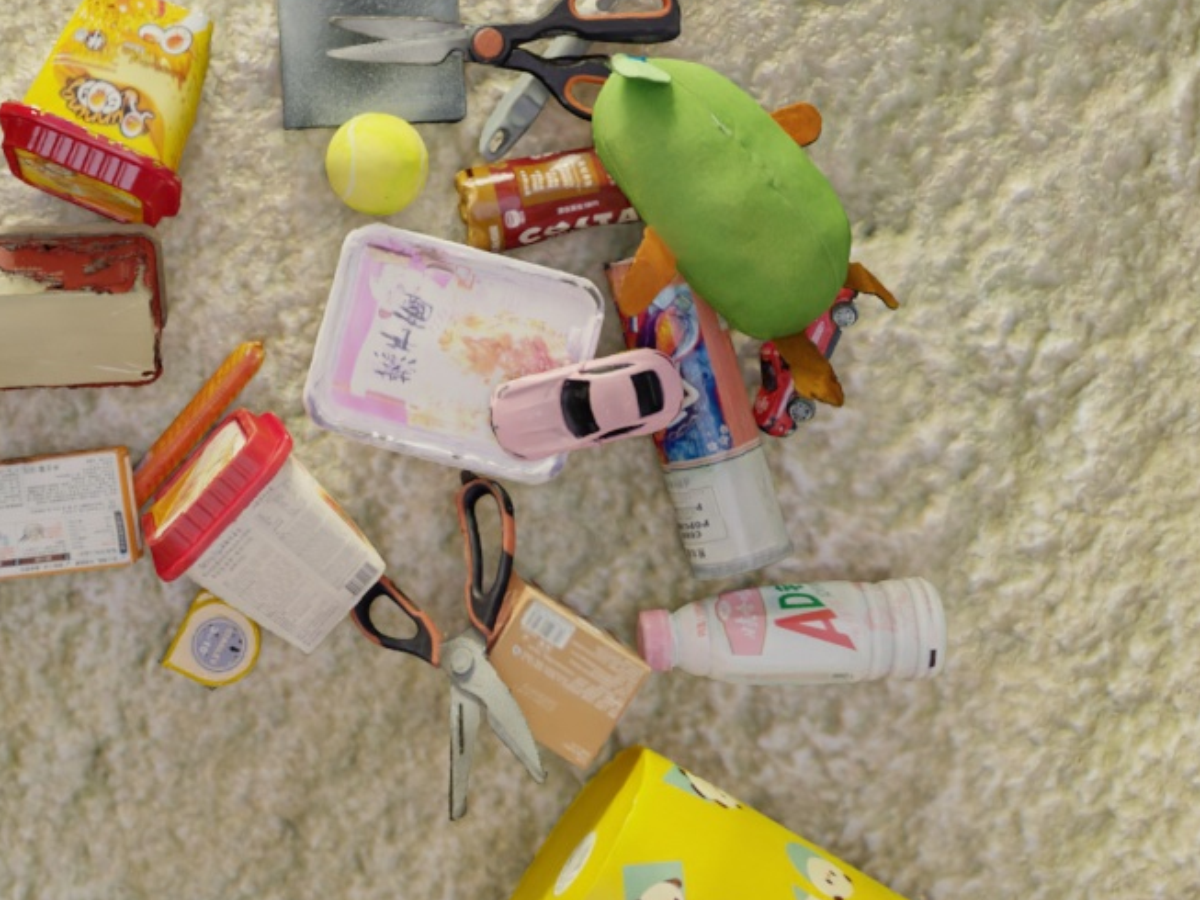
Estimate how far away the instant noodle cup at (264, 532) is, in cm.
106.3
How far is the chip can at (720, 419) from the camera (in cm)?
109.9
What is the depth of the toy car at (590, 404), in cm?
105.1
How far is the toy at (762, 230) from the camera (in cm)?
103.2
